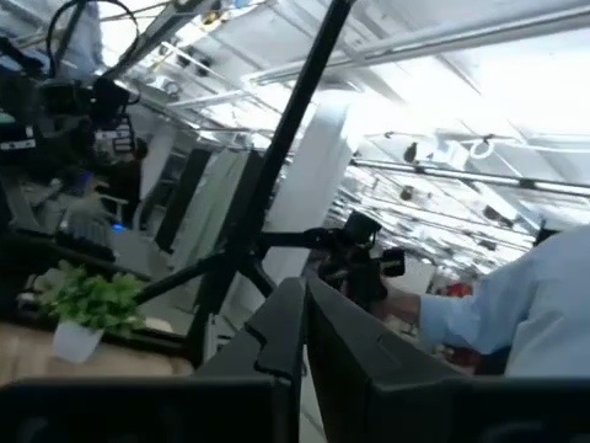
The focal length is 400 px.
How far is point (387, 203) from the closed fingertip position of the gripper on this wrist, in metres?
5.185

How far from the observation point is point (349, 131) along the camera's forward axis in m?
4.328

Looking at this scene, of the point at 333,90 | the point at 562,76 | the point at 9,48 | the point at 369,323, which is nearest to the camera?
the point at 369,323

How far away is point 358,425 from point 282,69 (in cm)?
502.3

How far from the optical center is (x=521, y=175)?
460.4cm

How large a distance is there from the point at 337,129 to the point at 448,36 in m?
1.528

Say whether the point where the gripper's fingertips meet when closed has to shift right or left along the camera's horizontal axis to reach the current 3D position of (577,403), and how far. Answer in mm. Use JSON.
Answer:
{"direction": "right", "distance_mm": 23}

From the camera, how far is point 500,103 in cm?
376.5

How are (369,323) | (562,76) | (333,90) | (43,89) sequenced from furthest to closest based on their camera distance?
(333,90) > (562,76) > (43,89) > (369,323)

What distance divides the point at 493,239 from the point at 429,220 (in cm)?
77.5

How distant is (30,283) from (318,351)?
0.766 meters

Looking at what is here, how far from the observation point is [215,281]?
2.791 ft

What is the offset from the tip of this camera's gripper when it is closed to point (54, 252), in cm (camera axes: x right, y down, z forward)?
(-43.4, 3.6, 57.3)

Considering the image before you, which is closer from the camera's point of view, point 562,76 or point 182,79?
point 562,76

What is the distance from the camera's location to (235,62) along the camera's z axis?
16.384 ft

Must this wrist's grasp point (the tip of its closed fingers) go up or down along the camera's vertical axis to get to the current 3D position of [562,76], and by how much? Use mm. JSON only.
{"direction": "up", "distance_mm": 1113}

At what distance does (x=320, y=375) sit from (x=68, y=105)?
56.1 cm

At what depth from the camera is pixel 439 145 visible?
4902 millimetres

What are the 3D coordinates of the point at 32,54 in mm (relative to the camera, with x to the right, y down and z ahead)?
(-821, -521, 1184)

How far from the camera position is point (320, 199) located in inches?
169.16

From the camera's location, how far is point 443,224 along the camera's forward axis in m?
5.050

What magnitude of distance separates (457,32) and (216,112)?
2962 millimetres

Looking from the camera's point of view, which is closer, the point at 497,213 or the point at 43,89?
the point at 43,89

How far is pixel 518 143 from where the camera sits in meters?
4.125

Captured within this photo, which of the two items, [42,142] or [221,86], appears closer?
[42,142]

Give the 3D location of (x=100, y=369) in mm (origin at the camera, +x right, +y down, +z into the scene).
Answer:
(-327, 248, 640)

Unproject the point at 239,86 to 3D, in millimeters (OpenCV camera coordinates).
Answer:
(-709, -1686, 4965)
